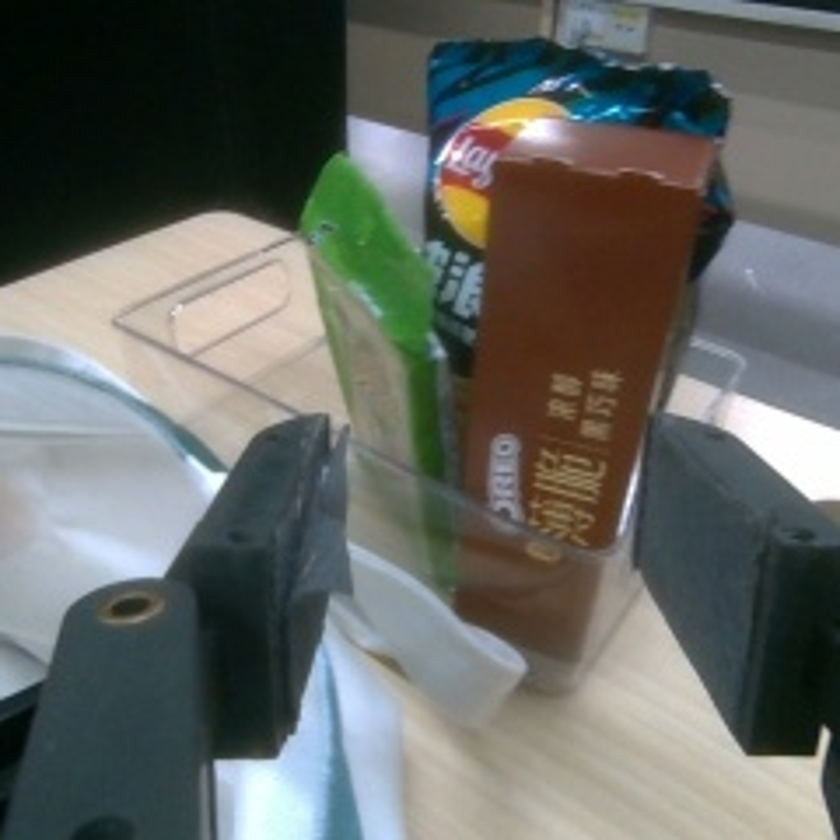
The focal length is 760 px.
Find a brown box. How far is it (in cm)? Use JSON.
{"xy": [596, 183], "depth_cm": 18.7}
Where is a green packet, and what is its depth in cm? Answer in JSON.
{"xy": [372, 271], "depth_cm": 25.9}
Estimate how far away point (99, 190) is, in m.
1.360
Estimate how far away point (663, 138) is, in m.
0.206
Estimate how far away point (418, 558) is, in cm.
30.0
